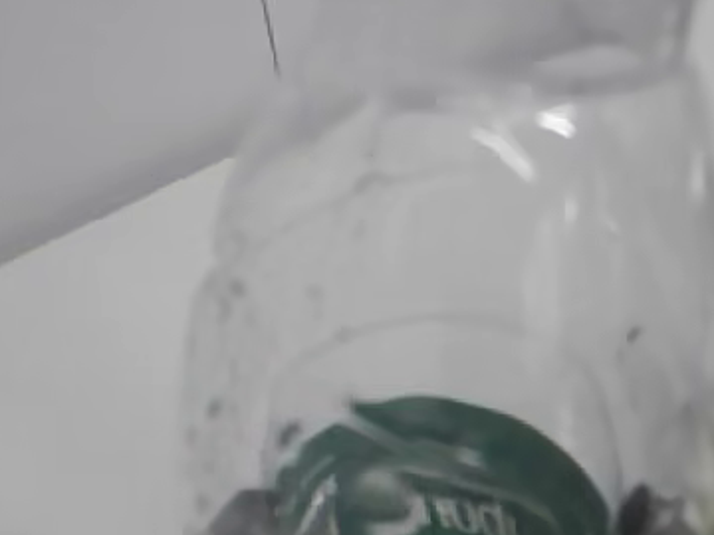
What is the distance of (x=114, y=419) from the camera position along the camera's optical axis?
32.8 centimetres

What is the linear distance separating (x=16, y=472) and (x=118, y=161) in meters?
0.206

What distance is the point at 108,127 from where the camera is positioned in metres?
0.473

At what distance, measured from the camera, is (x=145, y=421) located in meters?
0.324

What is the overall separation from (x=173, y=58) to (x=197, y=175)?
0.057m

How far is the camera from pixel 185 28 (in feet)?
1.599

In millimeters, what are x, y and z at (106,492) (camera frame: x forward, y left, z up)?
(296, 74, -67)

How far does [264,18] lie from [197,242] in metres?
0.152

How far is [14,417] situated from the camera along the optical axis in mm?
337

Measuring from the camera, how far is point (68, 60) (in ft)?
1.472

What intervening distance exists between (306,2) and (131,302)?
22.4 cm

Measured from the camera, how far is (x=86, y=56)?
0.454 meters

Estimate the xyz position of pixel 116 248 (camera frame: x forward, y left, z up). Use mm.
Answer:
(438, 105, 8)

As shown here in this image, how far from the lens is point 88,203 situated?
0.475 meters

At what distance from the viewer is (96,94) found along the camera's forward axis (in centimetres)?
46.4

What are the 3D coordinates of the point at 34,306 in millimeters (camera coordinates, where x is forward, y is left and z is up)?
(402, 128, -16)
